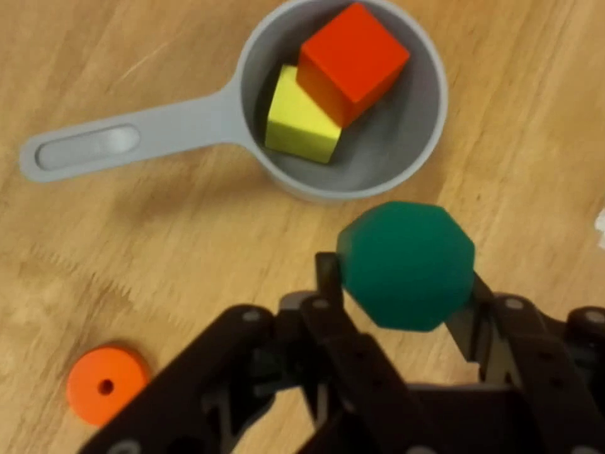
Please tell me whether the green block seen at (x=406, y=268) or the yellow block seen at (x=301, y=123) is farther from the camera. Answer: the yellow block
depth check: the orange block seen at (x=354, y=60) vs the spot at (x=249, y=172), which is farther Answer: the spot at (x=249, y=172)
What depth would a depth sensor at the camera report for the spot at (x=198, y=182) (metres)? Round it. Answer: 0.24 meters
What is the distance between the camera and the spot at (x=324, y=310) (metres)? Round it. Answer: 0.12 meters
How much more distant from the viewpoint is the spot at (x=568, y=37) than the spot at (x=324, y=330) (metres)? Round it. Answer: 0.15 meters
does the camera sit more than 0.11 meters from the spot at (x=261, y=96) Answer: yes
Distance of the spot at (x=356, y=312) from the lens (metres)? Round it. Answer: 0.24 meters
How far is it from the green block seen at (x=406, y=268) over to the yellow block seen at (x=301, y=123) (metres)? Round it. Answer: 0.09 meters
